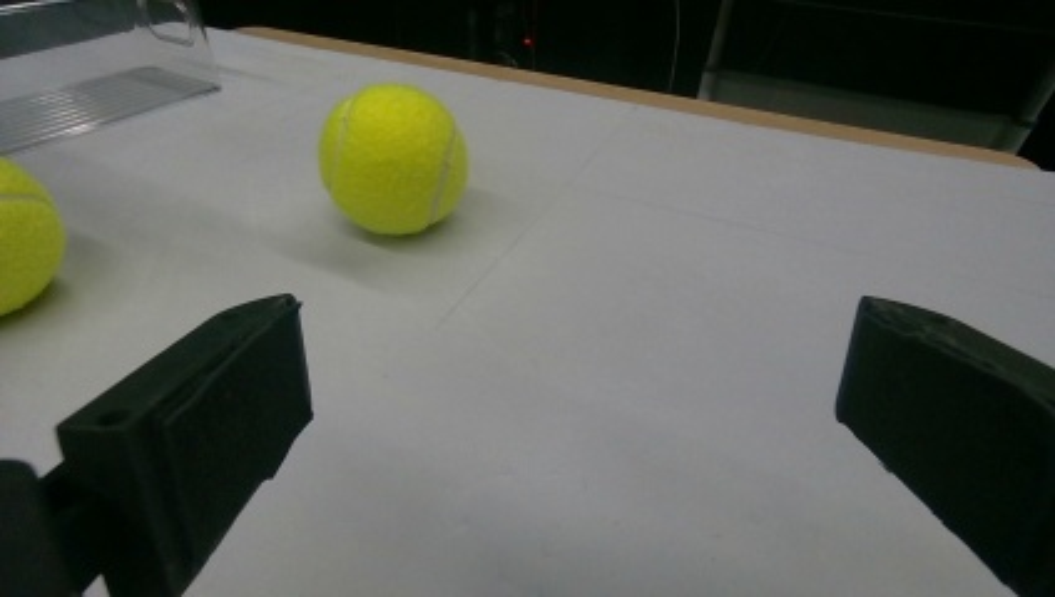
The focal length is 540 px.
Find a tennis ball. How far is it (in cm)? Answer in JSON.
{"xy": [394, 155], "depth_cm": 21.7}
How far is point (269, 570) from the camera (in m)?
0.14
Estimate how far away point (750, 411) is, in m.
0.18
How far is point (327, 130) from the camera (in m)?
0.23
